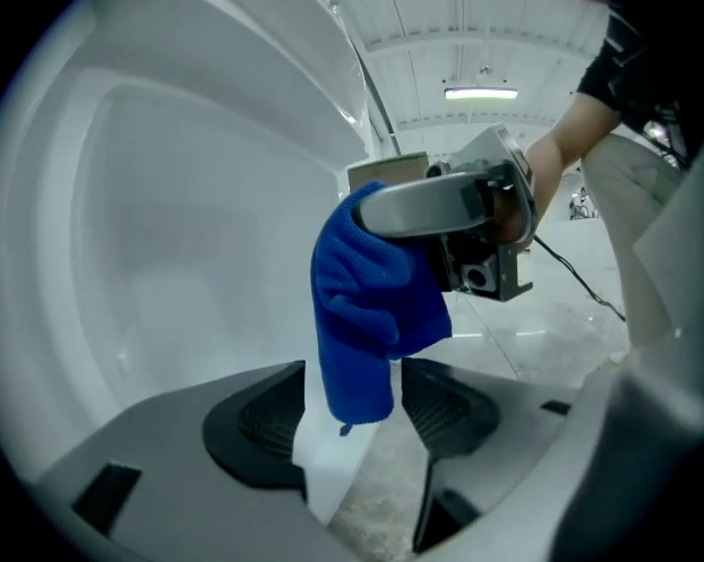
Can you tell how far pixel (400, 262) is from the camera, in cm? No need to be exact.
About 8 cm
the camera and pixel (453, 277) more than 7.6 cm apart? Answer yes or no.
Yes
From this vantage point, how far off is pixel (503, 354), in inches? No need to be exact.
About 13 in
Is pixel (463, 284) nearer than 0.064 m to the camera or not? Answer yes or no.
No
